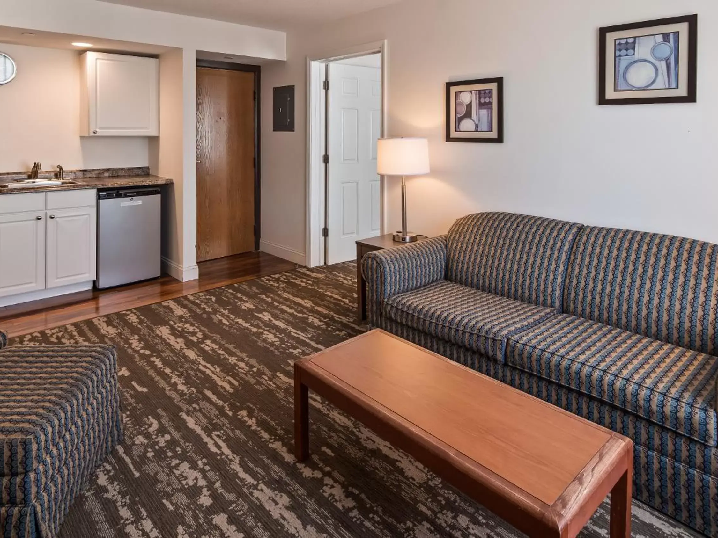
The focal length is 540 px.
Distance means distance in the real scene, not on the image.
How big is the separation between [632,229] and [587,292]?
0.49 m

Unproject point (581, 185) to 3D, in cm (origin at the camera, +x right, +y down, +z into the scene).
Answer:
(127, -48, 319)

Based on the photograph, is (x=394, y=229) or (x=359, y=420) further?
(x=394, y=229)

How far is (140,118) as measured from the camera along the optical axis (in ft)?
15.7

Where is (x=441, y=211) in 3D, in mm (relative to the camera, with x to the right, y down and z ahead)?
(596, -422, 3989)

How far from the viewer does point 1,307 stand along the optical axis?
13.4 feet

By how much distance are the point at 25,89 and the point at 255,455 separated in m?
3.95

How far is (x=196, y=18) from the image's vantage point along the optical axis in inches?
180

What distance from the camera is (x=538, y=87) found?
332cm

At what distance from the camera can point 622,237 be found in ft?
9.31

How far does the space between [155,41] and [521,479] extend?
14.2 ft

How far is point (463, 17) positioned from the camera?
144 inches

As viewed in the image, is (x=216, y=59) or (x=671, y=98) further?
(x=216, y=59)

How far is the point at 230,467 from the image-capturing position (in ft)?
7.01

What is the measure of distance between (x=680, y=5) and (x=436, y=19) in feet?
5.17

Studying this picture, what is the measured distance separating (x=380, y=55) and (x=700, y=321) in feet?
10.5

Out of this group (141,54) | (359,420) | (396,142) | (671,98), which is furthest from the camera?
(141,54)

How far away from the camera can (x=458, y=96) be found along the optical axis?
3.75 metres

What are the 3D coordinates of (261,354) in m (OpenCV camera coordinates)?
(-0.60, 0.52, 3.27)

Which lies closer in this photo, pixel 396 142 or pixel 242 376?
pixel 242 376

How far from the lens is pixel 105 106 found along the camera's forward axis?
179 inches

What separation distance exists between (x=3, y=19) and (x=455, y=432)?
4.01 m

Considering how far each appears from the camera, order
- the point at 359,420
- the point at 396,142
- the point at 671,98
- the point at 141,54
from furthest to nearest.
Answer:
1. the point at 141,54
2. the point at 396,142
3. the point at 671,98
4. the point at 359,420
